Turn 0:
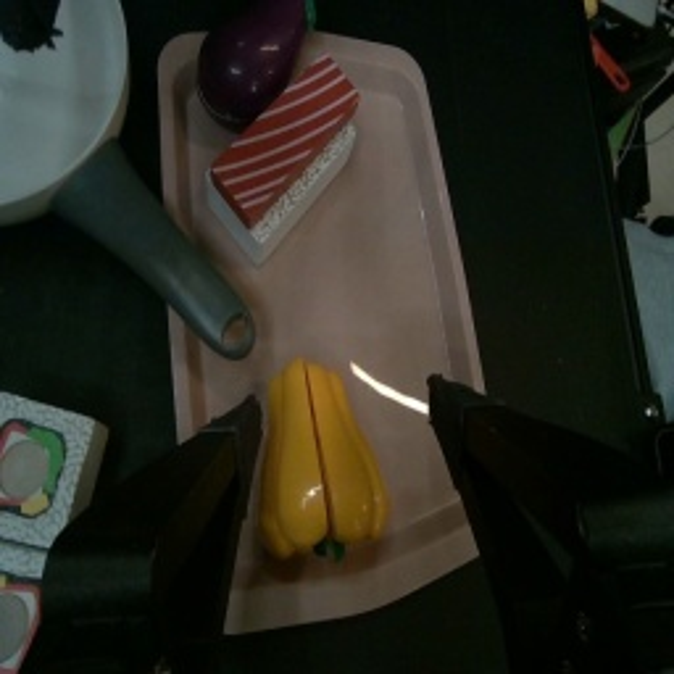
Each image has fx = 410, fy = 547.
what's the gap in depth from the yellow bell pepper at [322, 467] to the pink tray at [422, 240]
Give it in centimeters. approximately 8.5 centimeters
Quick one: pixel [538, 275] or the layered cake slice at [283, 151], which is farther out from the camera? pixel [538, 275]
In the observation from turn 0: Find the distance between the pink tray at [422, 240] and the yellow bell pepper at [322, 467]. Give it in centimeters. approximately 13.3 centimeters
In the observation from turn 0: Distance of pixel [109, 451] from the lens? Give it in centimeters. approximately 19.0 centimeters
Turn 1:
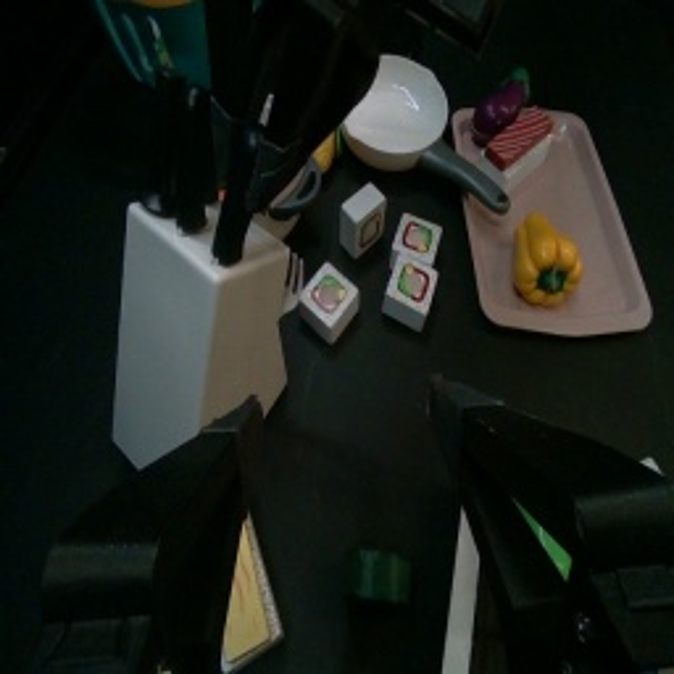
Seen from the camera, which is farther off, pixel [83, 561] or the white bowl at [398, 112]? the white bowl at [398, 112]
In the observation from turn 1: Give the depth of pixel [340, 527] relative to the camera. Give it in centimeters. approximately 28.0 centimeters
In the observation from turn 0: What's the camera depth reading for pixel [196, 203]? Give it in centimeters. approximately 22.4 centimeters
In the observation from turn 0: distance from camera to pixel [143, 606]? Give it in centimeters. approximately 6.8 centimeters
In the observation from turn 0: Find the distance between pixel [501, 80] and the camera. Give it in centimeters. approximately 30.1 centimeters
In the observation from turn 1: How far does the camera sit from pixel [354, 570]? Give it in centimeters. approximately 21.2 centimeters
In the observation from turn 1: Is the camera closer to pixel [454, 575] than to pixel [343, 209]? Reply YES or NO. YES
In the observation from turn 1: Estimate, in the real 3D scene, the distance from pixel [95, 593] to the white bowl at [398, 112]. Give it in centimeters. approximately 45.7 centimeters
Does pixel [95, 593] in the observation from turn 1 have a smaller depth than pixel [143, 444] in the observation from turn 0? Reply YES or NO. YES
